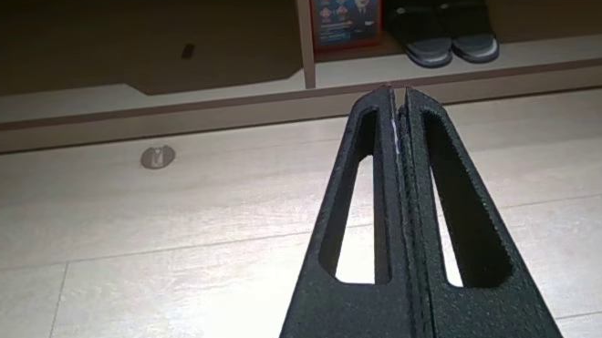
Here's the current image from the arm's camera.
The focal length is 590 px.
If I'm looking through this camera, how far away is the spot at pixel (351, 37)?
The spot at pixel (351, 37) sits about 42.8 inches away.
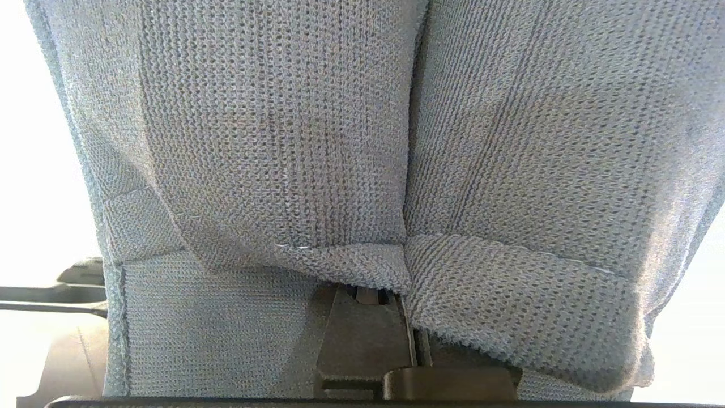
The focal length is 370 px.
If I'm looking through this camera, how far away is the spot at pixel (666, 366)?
The spot at pixel (666, 366) sits about 22.7 inches away.
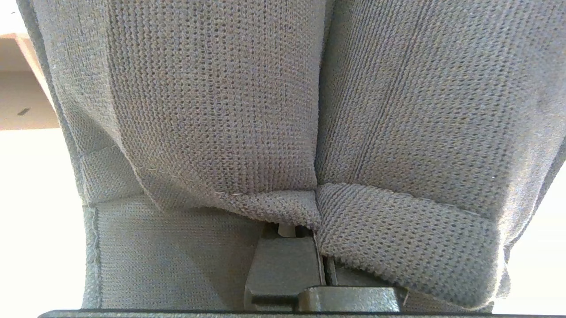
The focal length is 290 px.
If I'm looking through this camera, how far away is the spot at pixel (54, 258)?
The spot at pixel (54, 258) sits about 29.7 inches away.
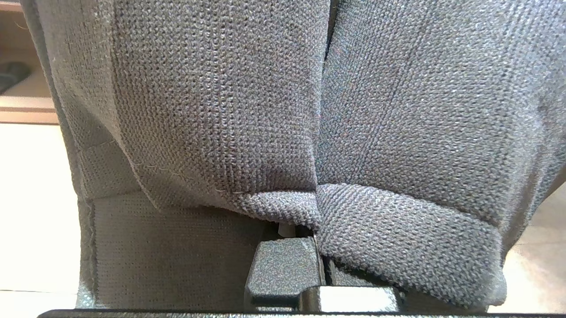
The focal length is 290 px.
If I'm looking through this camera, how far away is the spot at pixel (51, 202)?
The spot at pixel (51, 202) sits about 33.3 inches away.
